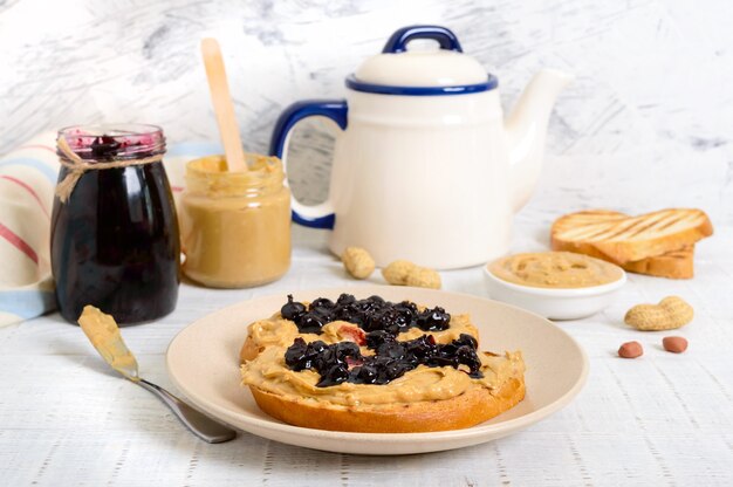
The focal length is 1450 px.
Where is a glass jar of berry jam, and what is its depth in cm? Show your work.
Pixel: (114, 225)
Endpoints: (107, 127), (123, 323)
Size in the image = √((123 - 107)² + (323 - 127)²) = 197 px
Real size ≈ 10.9 cm
Distance = focal length × real size / size in the image = 1450 × 10.9 / 197 = 80.2 cm
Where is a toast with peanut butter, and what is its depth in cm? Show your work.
Pixel: (378, 369)
Endpoints: (240, 357), (523, 378)
Size in the image = √((523 - 240)² + (378 - 357)²) = 284 px
Real size ≈ 13.2 cm
Distance = focal length × real size / size in the image = 1450 × 13.2 / 284 = 67.4 cm
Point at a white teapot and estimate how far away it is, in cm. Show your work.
Pixel: (425, 155)
Endpoints: (294, 211), (570, 77)
Size in the image = √((570 - 294)² + (211 - 77)²) = 307 px
Real size ≈ 19.3 cm
Distance = focal length × real size / size in the image = 1450 × 19.3 / 307 = 91.2 cm
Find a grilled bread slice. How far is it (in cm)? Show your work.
Pixel: (635, 239)
Endpoints: (552, 233), (711, 233)
Size in the image = 711 - 552 = 159 px
Real size ≈ 10.2 cm
Distance = focal length × real size / size in the image = 1450 × 10.2 / 159 = 93.0 cm
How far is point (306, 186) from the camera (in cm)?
103.3
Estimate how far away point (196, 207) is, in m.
0.866
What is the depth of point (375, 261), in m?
0.925
